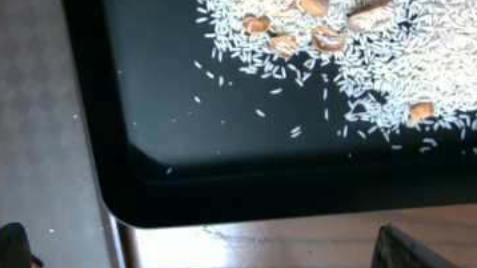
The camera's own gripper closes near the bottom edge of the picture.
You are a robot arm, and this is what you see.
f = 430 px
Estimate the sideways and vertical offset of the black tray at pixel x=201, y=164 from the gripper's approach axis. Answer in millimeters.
right 3 mm, then down 79 mm
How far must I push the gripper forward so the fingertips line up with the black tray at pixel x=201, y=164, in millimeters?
165 mm
